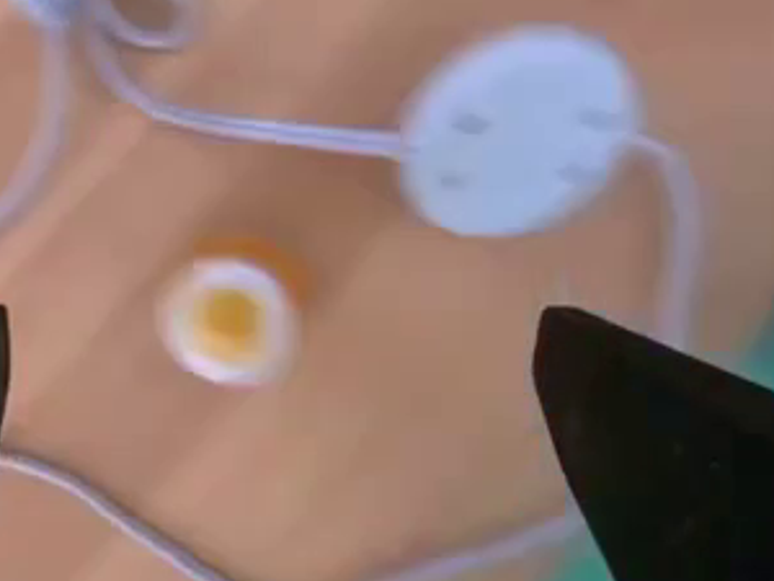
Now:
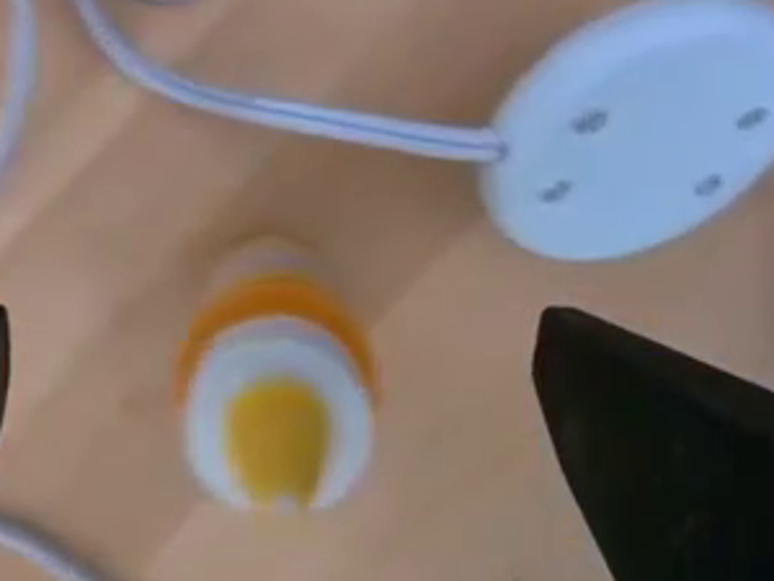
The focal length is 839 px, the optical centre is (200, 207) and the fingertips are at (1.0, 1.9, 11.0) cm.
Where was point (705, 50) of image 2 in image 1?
[545, 69]
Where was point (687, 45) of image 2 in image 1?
[531, 66]
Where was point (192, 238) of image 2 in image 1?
[188, 230]
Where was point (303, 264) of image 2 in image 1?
[273, 247]
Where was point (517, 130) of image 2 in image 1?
[418, 132]
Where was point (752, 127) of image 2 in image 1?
[594, 126]
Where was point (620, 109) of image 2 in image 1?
[491, 115]
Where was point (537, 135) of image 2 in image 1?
[434, 136]
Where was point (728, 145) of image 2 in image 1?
[578, 141]
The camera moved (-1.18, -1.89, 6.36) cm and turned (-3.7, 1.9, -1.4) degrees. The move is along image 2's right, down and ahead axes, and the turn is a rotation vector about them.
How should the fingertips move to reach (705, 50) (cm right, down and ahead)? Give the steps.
Same point in image 1: (545, 69)
Lens distortion: small
With the camera's turn undone = (545, 69) rotated by (3.7, -1.9, 1.4) degrees = (521, 23)
Disparity in x = 521 - 705 = -184 px
Pixels from centre = 521 - 200 = 321 px
Depth = (focal length * move right - pixels from centre * move ahead) / disparity = (839 * (-1.18) - 321 * 6.36) / (-184) = (-990.02 - 2041.56) / (-184) = -3031.58 / (-184) = 16.5 cm
Right of the camera = (x - centre x) * depth / focal length = (705 - 200) * 16.5 / 839 = 9.9 cm
Down from the camera = (y - centre y) * depth / focal length = (50 - 207) * 16.5 / 839 = -3.1 cm
Offset = (right, down, depth) - fingertips = (9.9, -3.1, 16.5) - (1.0, 1.9, 11.0) = (8.9, -5.0, 5.5) cm
Between the fingers? no
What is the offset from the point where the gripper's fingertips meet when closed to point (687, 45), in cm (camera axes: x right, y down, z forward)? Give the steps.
Same point in image 1: (531, 66)
Lens distortion: small
With the camera's turn undone = (531, 66) rotated by (3.7, -1.9, 1.4) degrees = (507, 20)
Disparity in x = 507 - 687 = -180 px
Pixels from centre = 507 - 200 = 307 px
Depth = (focal length * move right - pixels from centre * move ahead) / disparity = (839 * (-1.18) - 307 * 6.36) / (-180) = (-990.02 - 1952.52) / (-180) = -2942.54 / (-180) = 16.3 cm
Right of the camera = (x - centre x) * depth / focal length = (687 - 200) * 16.3 / 839 = 9.5 cm
Down from the camera = (y - centre y) * depth / focal length = (45 - 207) * 16.3 / 839 = -3.1 cm
Offset = (right, down, depth) - fingertips = (9.5, -3.1, 16.3) - (1.0, 1.9, 11.0) = (8.5, -5.0, 5.3) cm
Between the fingers? no
